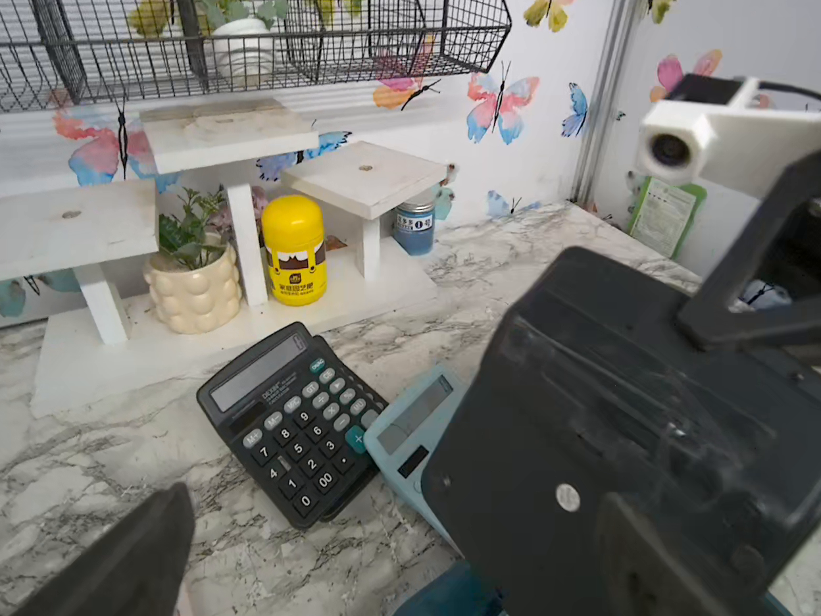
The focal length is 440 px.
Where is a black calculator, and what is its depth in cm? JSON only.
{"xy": [287, 404], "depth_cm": 39.9}
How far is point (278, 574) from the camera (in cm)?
33.4
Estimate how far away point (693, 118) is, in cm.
20.0
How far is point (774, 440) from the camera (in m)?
0.13
